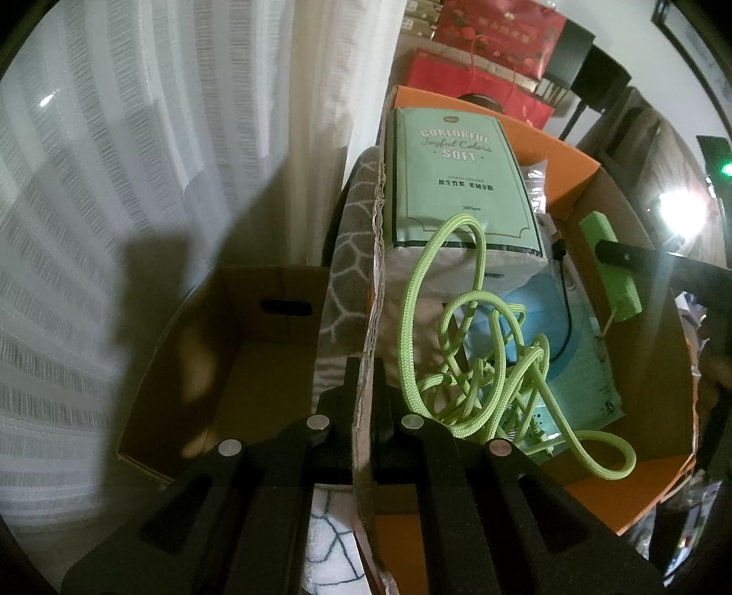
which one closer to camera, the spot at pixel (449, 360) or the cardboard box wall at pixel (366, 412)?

the cardboard box wall at pixel (366, 412)

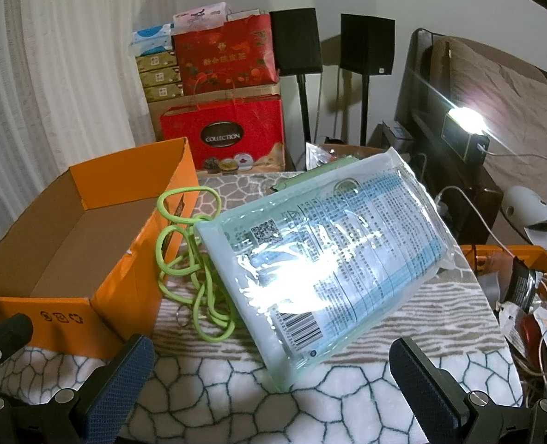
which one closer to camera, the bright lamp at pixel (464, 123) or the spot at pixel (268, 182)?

the spot at pixel (268, 182)

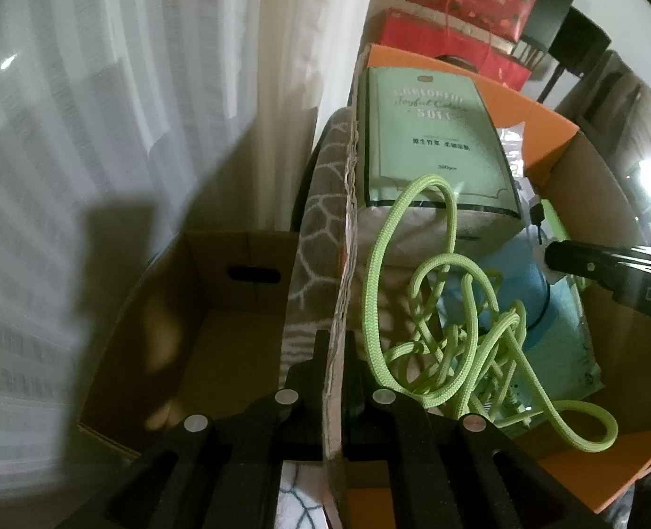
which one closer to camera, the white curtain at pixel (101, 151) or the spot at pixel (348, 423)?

the spot at pixel (348, 423)

